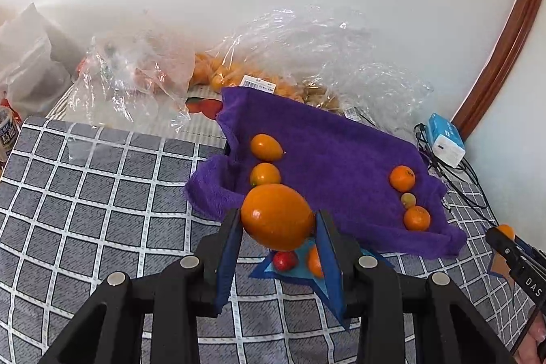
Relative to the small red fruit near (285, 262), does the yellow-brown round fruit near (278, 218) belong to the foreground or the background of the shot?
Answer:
the foreground
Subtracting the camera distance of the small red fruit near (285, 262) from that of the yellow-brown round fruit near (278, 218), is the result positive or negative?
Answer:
negative
